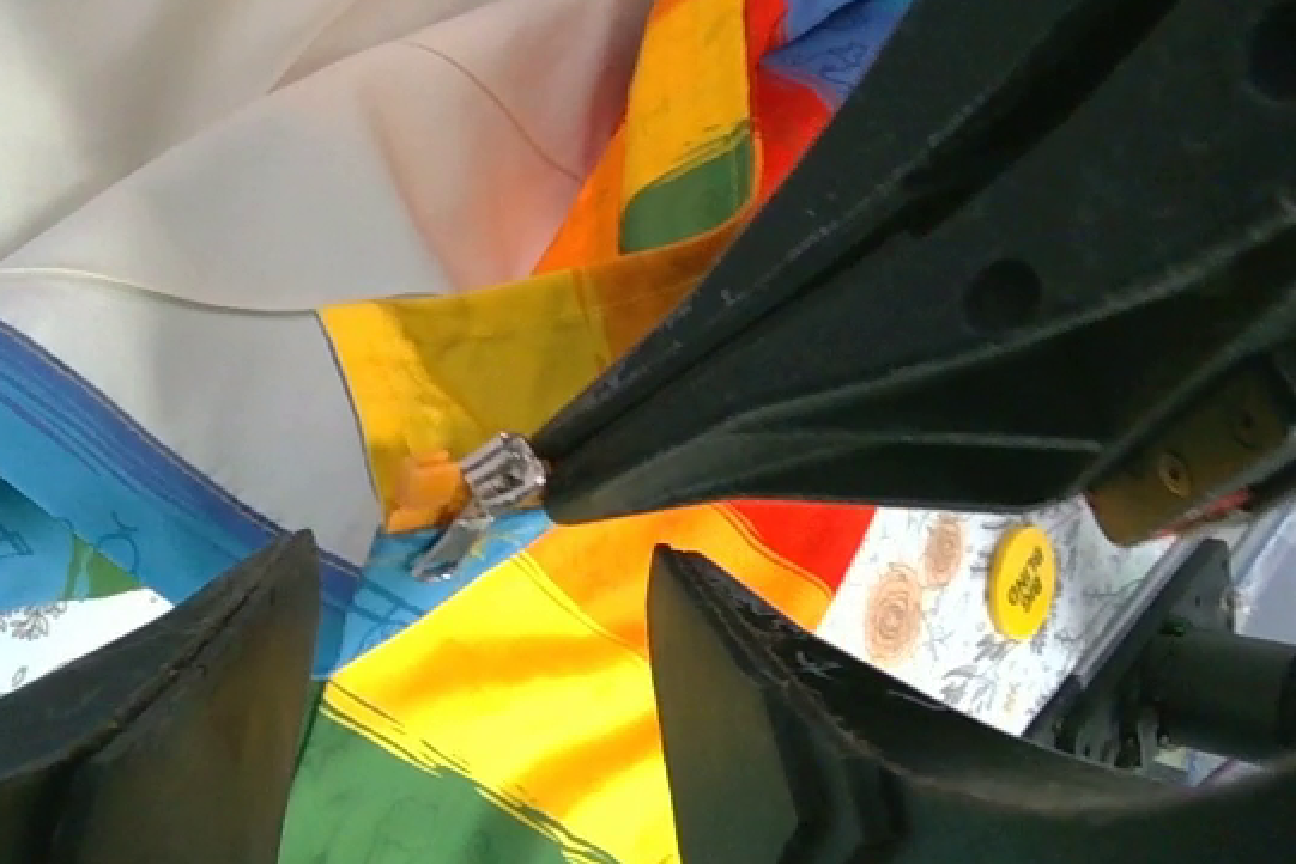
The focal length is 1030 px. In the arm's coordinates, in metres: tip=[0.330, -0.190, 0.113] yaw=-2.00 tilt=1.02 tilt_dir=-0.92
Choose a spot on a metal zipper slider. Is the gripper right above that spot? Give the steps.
Metal zipper slider: at (501, 467)
Where the gripper would land: (460, 569)
Gap right in the image ≈ 0.004 m
Gap up in the image ≈ 0.016 m
Image right, in the arm's axes = (cos(yaw), sin(yaw)) = (cos(-2.00), sin(-2.00)) = (-0.416, -0.909)
Image up, in the arm's axes = (-sin(yaw), cos(yaw)) = (0.909, -0.416)
Move = gap right * image right + gap up * image up = 0.004 * (-0.416, -0.909) + 0.016 * (0.909, -0.416) = (0.013, -0.010) m
New position = tip + move = (0.330, -0.190) + (0.013, -0.010) = (0.343, -0.200) m
Distance to move = sqrt(0.013^2 + (-0.010)^2) = 0.016 m
Lined up (within 0.02 m)? 0.016 < 0.02, so yes
